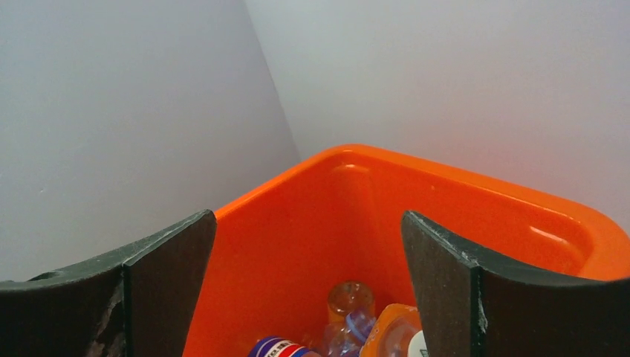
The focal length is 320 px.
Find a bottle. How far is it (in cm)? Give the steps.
Location: (351, 297)
Edges: (327, 302), (373, 300)
Size in the image = √((373 − 327)² + (302 − 300)²) = 46 px
True size ≈ 6.1 cm
Depth = focal length × true size / size in the image = 320 × 6.1 / 46 = 42.4 cm
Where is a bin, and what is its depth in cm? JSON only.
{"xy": [309, 230], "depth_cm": 40.5}
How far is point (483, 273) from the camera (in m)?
0.076
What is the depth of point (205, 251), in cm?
13.7
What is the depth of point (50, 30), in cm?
43.2
